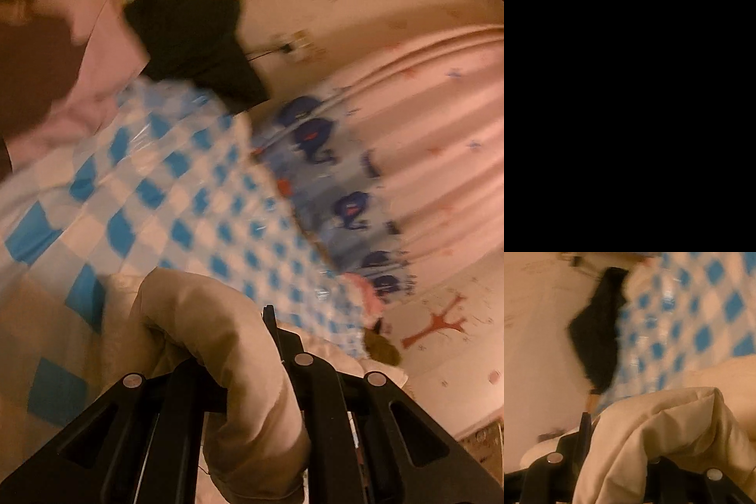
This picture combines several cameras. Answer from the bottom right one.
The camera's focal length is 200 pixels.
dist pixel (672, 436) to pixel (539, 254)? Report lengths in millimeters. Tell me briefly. Close to 1388 millimeters.
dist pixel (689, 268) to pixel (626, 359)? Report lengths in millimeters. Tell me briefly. Close to 443 millimeters.
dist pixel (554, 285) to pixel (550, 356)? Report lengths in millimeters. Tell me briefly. Close to 517 millimeters.
